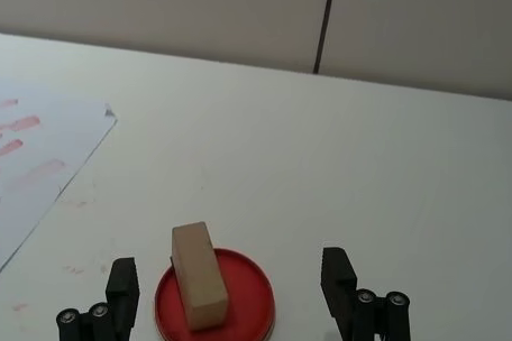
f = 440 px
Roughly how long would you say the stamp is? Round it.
5cm.
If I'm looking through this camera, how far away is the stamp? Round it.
21cm.
